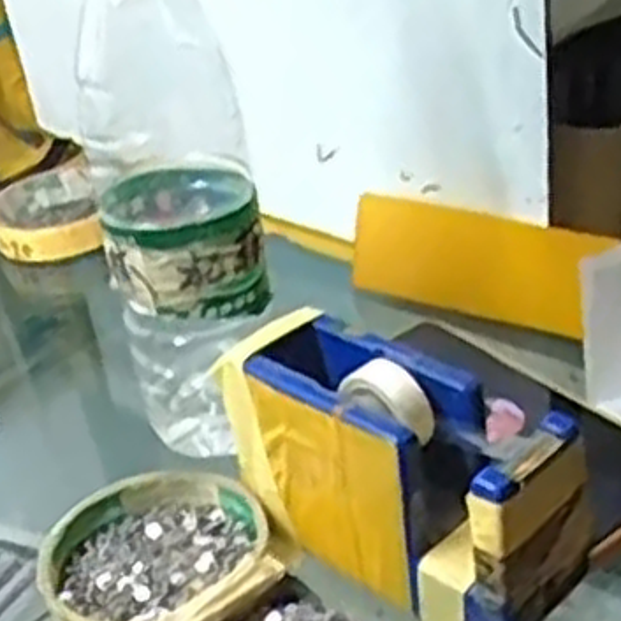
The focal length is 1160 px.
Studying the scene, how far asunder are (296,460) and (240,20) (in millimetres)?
309

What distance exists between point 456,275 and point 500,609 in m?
0.251

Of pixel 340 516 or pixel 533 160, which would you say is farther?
pixel 533 160

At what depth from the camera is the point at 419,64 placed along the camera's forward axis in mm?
569

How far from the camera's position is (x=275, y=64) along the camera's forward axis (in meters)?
0.643

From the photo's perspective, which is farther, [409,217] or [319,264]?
[319,264]

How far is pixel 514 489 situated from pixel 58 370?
64.7 cm

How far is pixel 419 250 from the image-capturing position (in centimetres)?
60.0

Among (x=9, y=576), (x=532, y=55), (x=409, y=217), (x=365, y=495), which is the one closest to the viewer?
(x=365, y=495)

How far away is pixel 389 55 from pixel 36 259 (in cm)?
25.0

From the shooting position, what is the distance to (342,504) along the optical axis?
0.412 meters

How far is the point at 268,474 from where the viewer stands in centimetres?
43.9

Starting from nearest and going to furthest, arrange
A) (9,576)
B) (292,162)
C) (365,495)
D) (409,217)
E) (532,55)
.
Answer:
(365,495) < (9,576) < (532,55) < (409,217) < (292,162)

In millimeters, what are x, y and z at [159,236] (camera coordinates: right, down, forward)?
(-58, -28, 456)

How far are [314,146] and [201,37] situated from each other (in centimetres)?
21.2

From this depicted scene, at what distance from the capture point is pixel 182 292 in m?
0.463

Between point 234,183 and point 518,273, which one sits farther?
point 518,273

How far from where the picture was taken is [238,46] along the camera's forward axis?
652 millimetres

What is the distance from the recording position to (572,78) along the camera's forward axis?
620mm

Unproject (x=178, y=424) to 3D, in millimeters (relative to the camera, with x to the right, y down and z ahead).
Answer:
(-58, 51, 520)

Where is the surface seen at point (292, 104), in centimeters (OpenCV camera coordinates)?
(-0.9, -11.4, 65.1)

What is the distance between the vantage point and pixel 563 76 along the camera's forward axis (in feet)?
2.020

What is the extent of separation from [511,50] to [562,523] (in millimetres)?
239
